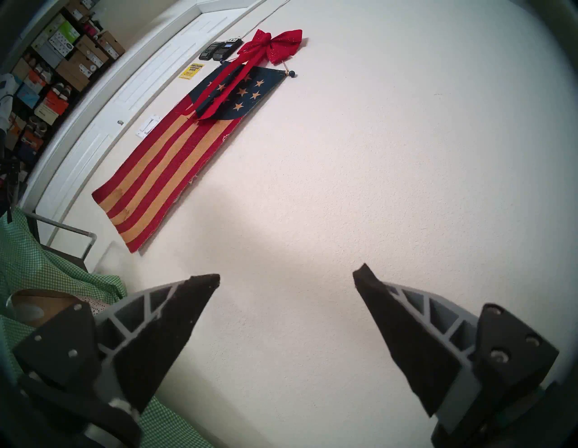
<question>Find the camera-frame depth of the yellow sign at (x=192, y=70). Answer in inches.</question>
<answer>34.5 inches</answer>
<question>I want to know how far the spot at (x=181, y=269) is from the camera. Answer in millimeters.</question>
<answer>513 millimeters</answer>
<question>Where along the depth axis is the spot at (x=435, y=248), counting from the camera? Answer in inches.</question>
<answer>14.9 inches</answer>
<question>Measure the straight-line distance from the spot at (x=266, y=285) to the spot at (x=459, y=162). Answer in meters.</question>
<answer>0.482 meters</answer>
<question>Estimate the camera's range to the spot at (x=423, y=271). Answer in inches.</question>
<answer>14.5 inches</answer>
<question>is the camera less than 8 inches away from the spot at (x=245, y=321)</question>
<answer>No</answer>
